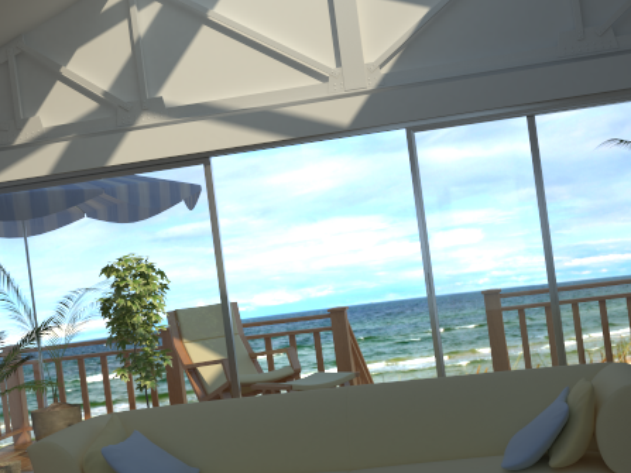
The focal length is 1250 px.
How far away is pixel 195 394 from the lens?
8.10m

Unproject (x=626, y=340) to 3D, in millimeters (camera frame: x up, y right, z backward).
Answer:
(-625, 1848, -7625)

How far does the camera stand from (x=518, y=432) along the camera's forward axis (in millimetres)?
4915

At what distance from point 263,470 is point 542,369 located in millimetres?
1275

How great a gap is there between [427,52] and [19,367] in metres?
3.39

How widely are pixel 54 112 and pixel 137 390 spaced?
1.92 m

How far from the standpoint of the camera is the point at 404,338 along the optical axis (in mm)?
14434

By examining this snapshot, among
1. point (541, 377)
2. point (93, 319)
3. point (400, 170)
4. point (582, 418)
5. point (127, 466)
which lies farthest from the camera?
point (400, 170)

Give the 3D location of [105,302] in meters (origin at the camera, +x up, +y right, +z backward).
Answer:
(-0.41, -1.31, -7.70)

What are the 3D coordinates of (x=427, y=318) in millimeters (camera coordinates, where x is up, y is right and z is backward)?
(-936, 1264, -14406)

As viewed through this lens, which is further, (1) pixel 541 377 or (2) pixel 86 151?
(2) pixel 86 151

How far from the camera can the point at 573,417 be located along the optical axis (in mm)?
4691

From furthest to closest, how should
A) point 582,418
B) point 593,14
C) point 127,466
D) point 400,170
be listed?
point 400,170 > point 593,14 > point 127,466 > point 582,418

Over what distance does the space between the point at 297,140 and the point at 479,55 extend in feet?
4.04

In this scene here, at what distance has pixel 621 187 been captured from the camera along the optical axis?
7624 millimetres

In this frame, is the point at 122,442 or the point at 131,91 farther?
the point at 131,91

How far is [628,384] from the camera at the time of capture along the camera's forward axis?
4615 mm

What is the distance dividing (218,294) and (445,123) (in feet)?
5.93

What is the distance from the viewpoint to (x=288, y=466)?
5.40 m

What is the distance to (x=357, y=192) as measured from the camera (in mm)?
14483

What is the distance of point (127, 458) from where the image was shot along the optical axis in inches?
198

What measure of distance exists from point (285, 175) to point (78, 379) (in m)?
6.60

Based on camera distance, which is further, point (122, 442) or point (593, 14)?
point (593, 14)
